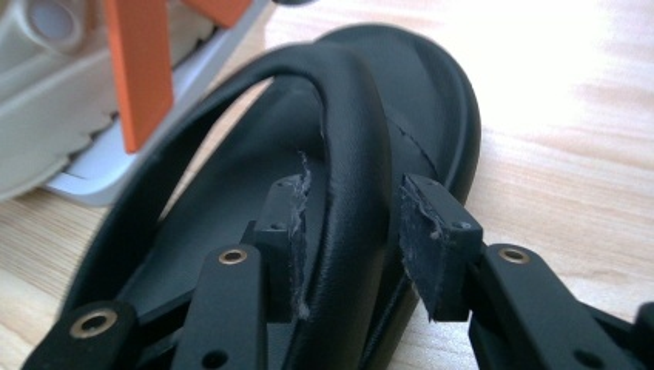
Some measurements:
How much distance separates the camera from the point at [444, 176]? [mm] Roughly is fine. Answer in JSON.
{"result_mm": 132}
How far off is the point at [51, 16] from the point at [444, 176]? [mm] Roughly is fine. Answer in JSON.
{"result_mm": 188}
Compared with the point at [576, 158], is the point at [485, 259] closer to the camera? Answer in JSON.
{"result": true}
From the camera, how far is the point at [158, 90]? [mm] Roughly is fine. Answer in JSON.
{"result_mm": 181}
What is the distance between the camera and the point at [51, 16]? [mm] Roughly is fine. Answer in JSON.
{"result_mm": 152}
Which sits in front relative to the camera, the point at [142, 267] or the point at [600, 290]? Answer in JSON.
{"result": "point at [600, 290]"}
